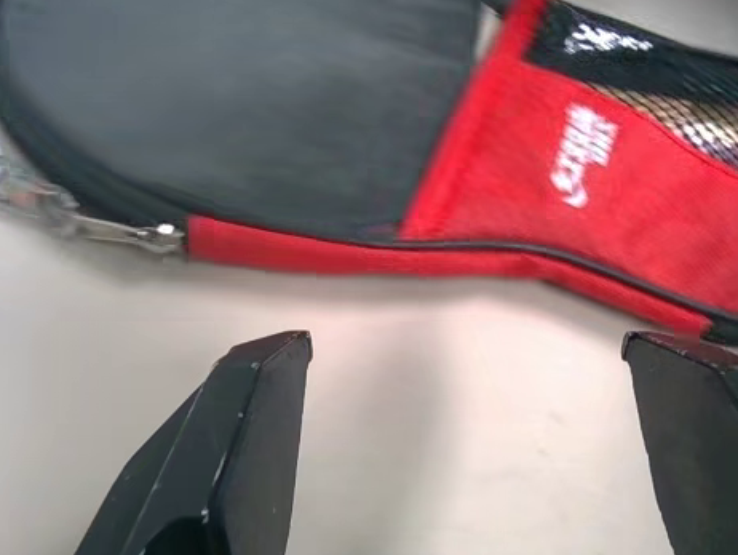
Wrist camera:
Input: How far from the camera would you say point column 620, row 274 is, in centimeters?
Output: Close to 17.8 centimeters.
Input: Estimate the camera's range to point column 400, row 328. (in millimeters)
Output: The depth is 185 millimeters.
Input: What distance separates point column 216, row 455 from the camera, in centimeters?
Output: Roughly 6.7 centimeters.
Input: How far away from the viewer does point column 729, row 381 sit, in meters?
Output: Roughly 0.072 meters.
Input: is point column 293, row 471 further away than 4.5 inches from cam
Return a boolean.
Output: false
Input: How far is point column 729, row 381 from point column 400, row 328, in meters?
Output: I get 0.119 meters.
